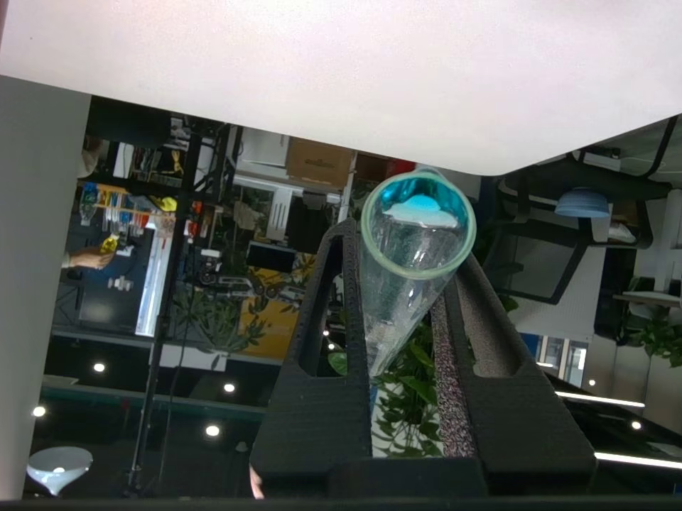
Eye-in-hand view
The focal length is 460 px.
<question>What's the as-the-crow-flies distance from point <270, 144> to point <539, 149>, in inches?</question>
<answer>approx 98.5 inches</answer>
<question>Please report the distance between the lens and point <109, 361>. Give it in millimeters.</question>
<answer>The depth is 3901 millimeters.</answer>
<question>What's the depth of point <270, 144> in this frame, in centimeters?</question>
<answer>Around 273.6 centimeters.</answer>
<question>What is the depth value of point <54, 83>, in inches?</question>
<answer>That's 17.6 inches.</answer>
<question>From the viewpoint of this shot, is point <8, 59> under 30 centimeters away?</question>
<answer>no</answer>
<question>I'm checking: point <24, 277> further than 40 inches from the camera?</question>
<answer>no</answer>
